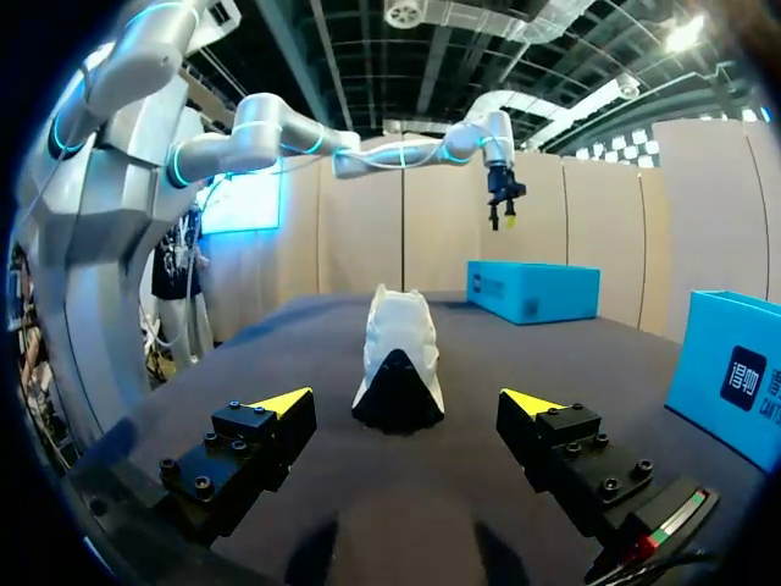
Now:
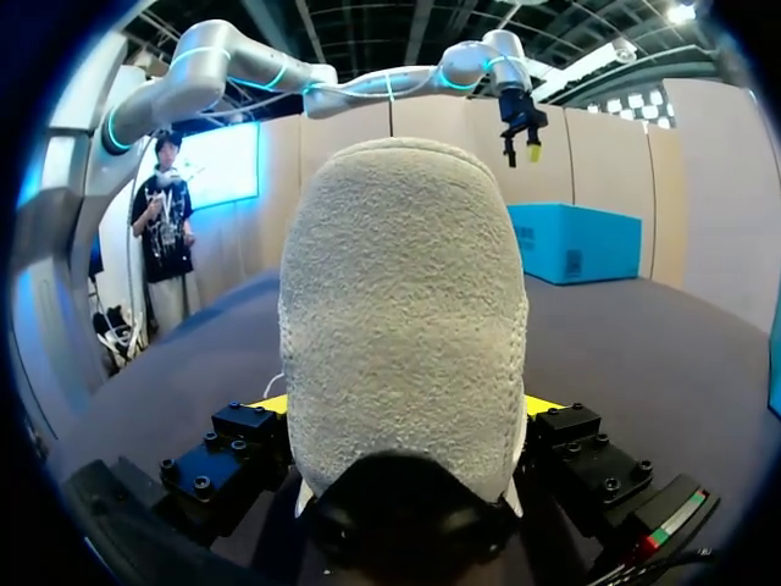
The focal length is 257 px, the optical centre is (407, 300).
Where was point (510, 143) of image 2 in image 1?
[495, 210]
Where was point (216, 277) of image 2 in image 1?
[233, 298]
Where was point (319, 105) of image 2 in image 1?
[345, 169]
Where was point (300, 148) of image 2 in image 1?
[319, 186]
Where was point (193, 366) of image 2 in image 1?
[268, 360]
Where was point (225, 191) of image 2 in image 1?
[247, 219]
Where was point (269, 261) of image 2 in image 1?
[286, 289]
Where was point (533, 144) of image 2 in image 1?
[510, 215]
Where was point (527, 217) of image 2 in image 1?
[500, 273]
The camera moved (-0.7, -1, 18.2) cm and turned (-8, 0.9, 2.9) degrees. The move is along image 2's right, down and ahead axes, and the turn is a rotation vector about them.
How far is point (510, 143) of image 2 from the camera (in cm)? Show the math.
In image 1: (495, 210)
Lens distortion: too large to triangulate
Depth by eye ≈ 49.8 cm
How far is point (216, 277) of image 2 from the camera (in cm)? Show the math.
In image 1: (233, 298)
Lens distortion: too large to triangulate
Depth by eye ≈ 168.1 cm
